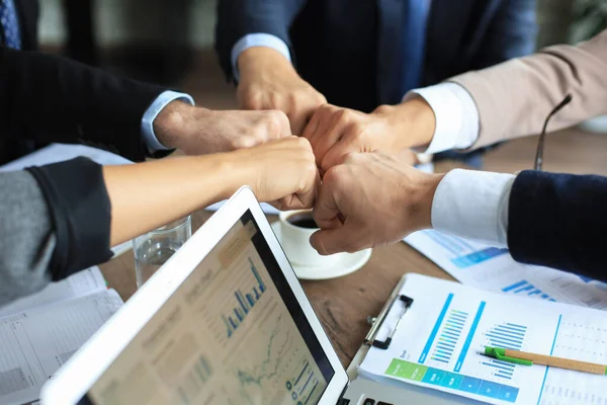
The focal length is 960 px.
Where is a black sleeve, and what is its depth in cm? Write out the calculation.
Pixel: (76, 214)
Endpoints: (70, 160), (82, 268)
Size in pixels = sqrt((82 - 70)**2 + (268 - 160)**2) = 109 px
Real size ~ 10.0 cm
Distance = focal length * real size / size in pixels = 960 * 10.0 / 109 = 88.1 cm
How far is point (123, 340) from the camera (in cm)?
78.8
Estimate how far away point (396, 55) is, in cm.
167.0
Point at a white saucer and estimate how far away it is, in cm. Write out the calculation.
Pixel: (329, 269)
Endpoints: (278, 241), (364, 264)
Size in pixels = sqrt((364 - 278)**2 + (264 - 241)**2) = 89 px
Real size ~ 11.4 cm
Distance = focal length * real size / size in pixels = 960 * 11.4 / 89 = 123.0 cm
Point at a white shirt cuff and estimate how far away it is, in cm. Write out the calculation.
Pixel: (473, 206)
Endpoints: (434, 196), (507, 214)
Size in pixels = sqrt((507 - 434)**2 + (214 - 196)**2) = 75 px
Real size ~ 8.6 cm
Distance = focal length * real size / size in pixels = 960 * 8.6 / 75 = 110.1 cm
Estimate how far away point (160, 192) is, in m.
0.966
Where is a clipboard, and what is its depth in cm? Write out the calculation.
Pixel: (376, 328)
Endpoints: (350, 380), (406, 273)
Size in pixels = sqrt((406 - 350)**2 + (380 - 273)**2) = 121 px
Real size ~ 13.8 cm
Distance = focal length * real size / size in pixels = 960 * 13.8 / 121 = 109.5 cm
